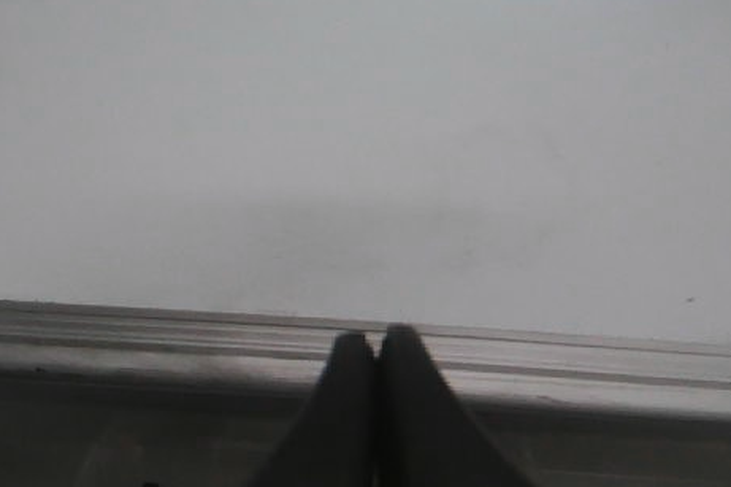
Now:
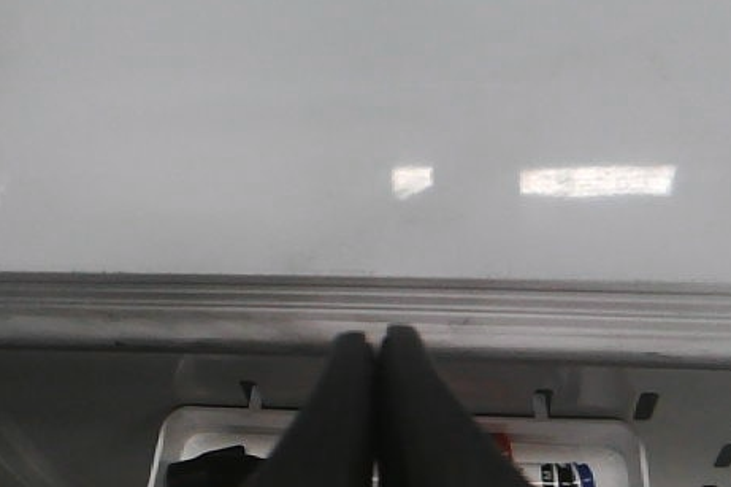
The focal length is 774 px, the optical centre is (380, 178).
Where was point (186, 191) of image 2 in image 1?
[128, 228]
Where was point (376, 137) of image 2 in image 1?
[309, 190]
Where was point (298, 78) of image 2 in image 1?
[245, 135]
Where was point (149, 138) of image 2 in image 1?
[102, 179]
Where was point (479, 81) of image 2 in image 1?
[402, 148]
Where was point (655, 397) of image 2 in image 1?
out of view
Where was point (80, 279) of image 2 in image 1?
[10, 307]
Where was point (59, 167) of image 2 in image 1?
[11, 200]
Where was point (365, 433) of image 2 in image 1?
on the gripper
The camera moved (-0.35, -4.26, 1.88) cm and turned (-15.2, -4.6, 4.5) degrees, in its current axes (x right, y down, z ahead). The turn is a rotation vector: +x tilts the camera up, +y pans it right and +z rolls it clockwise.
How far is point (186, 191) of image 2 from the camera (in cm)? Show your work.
Match in image 1: (128, 228)
Lens distortion: small
Without the rotation = (128, 228) rotated by (15.2, 4.6, -4.5) degrees = (189, 39)
Shift in y = 39 − 191 = -152 px
Pixels from centre = 39 − 178 = -139 px
Depth = (focal length × move down − pixels from centre × move ahead) ÷ shift = (774 × (-4.26) − (-139) × 1.88) ÷ (-152) = (-3297.24 − (-261.32)) ÷ (-152) = -3035.92 ÷ (-152) = 20.0 cm
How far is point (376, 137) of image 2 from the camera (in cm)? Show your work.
Match in image 1: (309, 190)
Lens distortion: small
Without the rotation = (309, 190) rotated by (15.2, 4.6, -4.5) degrees = (363, -16)
Shift in y = -16 − 137 = -153 px
Pixels from centre = -16 − 178 = -194 px
Depth = (focal length × move down − pixels from centre × move ahead) ÷ shift = (774 × (-4.26) − (-194) × 1.88) ÷ (-153) = (-3297.24 − (-364.72)) ÷ (-153) = -2932.52 ÷ (-153) = 19.2 cm
